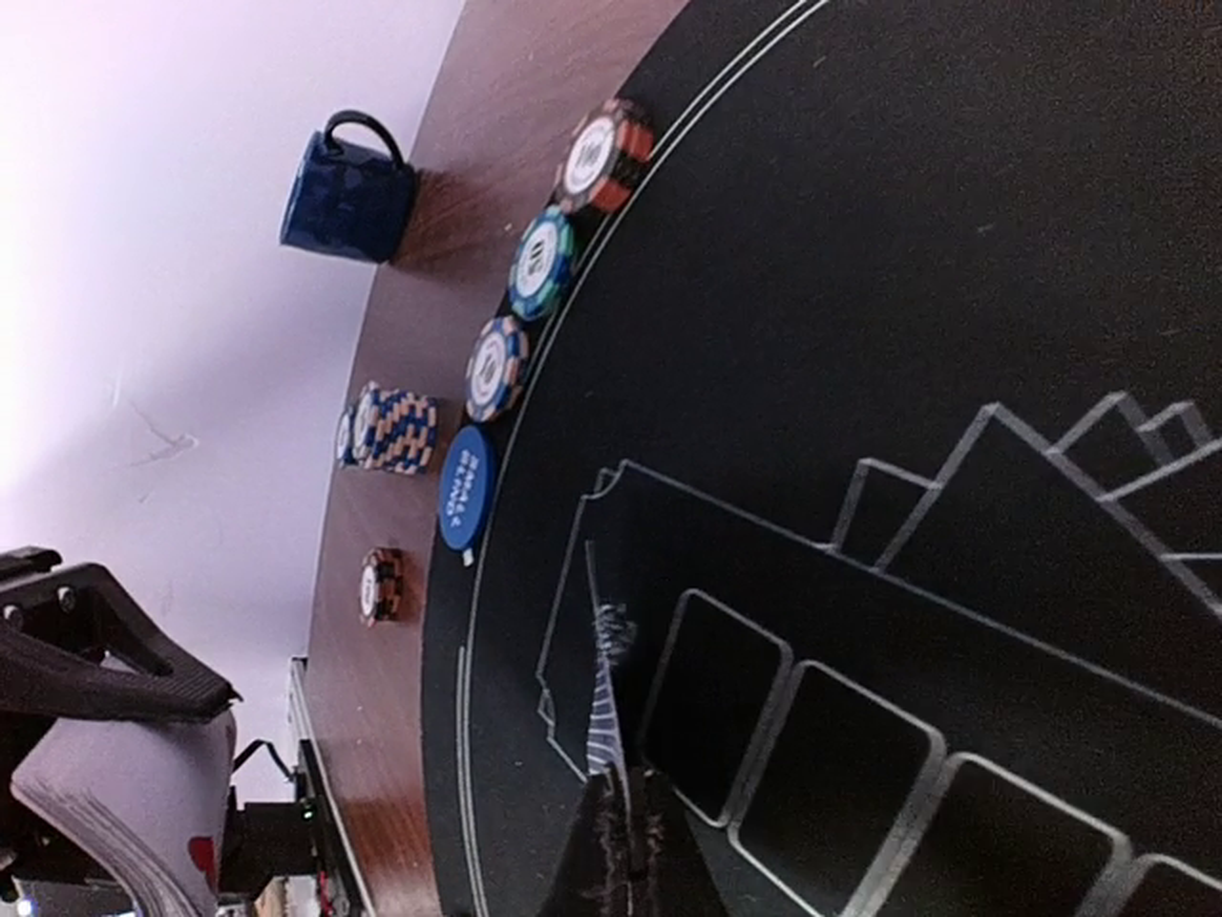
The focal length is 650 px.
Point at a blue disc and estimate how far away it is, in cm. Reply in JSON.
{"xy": [464, 488], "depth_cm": 24.5}
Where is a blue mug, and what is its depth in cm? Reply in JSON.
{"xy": [348, 190], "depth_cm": 39.8}
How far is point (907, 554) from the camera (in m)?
0.100
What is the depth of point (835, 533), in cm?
11.3
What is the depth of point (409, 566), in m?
0.310
